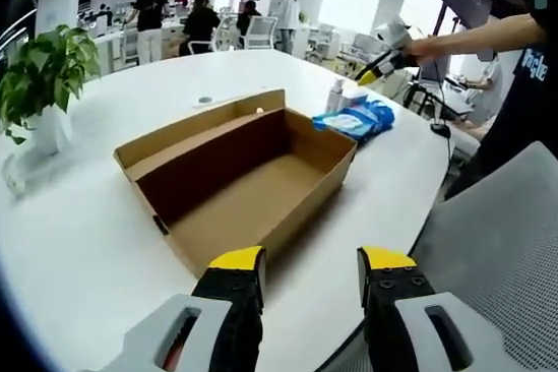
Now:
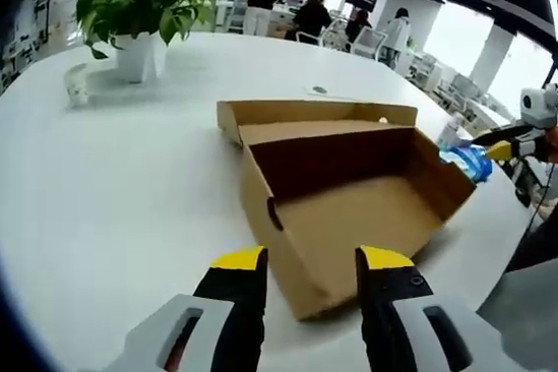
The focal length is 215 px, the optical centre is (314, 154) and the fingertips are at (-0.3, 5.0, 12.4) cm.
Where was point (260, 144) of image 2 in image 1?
[143, 177]
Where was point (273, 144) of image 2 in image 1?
[154, 172]
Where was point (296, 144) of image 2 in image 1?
[175, 164]
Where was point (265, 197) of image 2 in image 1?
[152, 217]
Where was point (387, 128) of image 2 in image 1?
[257, 117]
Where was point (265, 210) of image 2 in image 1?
[157, 227]
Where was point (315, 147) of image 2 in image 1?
[196, 159]
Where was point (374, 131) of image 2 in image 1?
[244, 125]
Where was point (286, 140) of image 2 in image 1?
[164, 164]
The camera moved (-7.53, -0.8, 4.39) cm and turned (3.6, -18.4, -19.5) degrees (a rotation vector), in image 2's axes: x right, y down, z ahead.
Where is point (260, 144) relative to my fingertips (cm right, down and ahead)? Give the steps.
Match in image 1: (143, 177)
Lens distortion: too large to triangulate
Depth by eye ≈ 19.9 cm
Right of the camera = (x - centre x) · depth / focal length = (260 - 314) · 19.9 / 215 = -5.0 cm
Down from the camera = (y - centre y) · depth / focal length = (144 - 154) · 19.9 / 215 = -0.9 cm
Offset = (right, down, depth) - fingertips = (-5.0, -0.9, 19.9) - (-0.3, 5.0, 12.4) = (-4.7, -5.9, 7.5) cm
Would closing now pinch that exact spot? no
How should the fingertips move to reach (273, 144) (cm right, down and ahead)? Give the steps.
Match in image 1: (154, 172)
Lens distortion: too large to triangulate
Depth by eye ≈ 20.8 cm
Right of the camera = (x - centre x) · depth / focal length = (273 - 314) · 20.8 / 215 = -4.0 cm
Down from the camera = (y - centre y) · depth / focal length = (144 - 154) · 20.8 / 215 = -1.0 cm
Offset = (right, down, depth) - fingertips = (-4.0, -1.0, 20.8) - (-0.3, 5.0, 12.4) = (-3.7, -6.0, 8.4) cm
Would closing now pinch that exact spot? no
